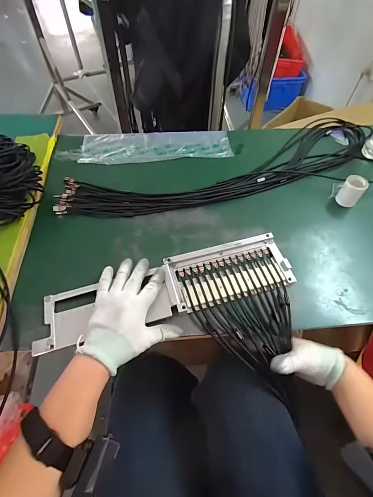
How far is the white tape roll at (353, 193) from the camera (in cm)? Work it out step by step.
Endpoints: (362, 176), (339, 205)
Physical span ≈ 7.4 cm
Apparent span = √((362 - 339)² + (205 - 176)²) = 37 px
Focal length ≈ 280 px
Depth = focal length × physical span / apparent span = 280 × 7.4 / 37 = 56.0 cm
